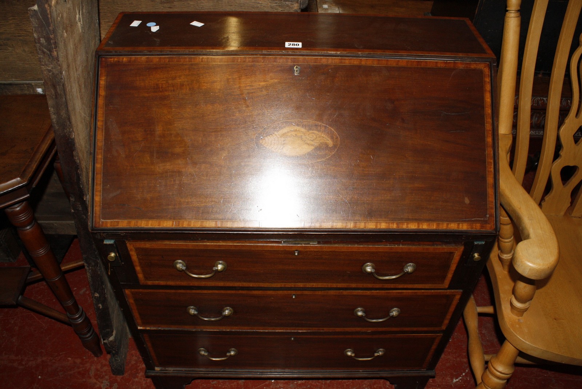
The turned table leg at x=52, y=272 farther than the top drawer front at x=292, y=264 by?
0.23 metres.

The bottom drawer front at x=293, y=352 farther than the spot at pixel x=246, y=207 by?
0.29 metres.

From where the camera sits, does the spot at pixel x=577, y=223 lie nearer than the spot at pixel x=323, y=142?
No.

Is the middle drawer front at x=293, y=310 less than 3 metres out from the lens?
Yes.

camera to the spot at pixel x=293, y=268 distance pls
1.19 metres.

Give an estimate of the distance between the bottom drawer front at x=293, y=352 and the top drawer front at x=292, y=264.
0.32 metres.

